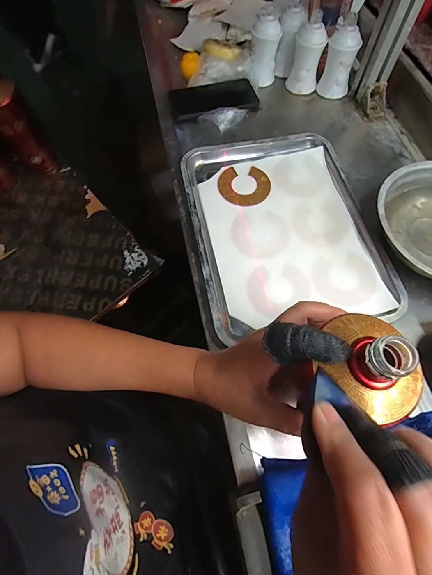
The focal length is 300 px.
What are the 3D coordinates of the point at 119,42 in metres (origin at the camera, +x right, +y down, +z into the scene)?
(-0.352, -0.897, 1.107)

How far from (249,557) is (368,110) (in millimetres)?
705

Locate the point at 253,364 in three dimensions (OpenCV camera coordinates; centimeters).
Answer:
(3.2, 6.6, 25.8)

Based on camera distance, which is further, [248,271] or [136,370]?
[248,271]

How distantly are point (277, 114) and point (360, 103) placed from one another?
0.514 feet

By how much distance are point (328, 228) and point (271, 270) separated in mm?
113

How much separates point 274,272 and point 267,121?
330 mm

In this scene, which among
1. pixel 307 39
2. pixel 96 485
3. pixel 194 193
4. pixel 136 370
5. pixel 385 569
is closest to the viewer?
pixel 385 569

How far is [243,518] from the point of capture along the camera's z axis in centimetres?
29.8

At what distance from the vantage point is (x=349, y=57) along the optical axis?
541mm

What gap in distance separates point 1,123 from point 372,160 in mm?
702

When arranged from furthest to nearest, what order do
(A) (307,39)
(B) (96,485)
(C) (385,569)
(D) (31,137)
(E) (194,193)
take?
(D) (31,137), (A) (307,39), (E) (194,193), (B) (96,485), (C) (385,569)

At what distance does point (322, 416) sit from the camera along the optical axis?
0.157 m

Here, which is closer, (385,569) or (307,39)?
(385,569)

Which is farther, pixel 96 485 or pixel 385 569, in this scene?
pixel 96 485

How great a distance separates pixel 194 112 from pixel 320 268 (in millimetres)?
379

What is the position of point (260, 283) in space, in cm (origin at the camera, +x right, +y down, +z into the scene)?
(6.2, -0.6, 42.3)

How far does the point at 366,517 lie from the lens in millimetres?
119

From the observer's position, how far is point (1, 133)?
1.968 feet

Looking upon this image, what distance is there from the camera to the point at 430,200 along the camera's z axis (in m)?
0.458

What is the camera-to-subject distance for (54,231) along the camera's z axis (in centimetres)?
63.3

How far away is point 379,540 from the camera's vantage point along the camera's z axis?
11.5 centimetres

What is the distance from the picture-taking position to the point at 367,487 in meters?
0.123
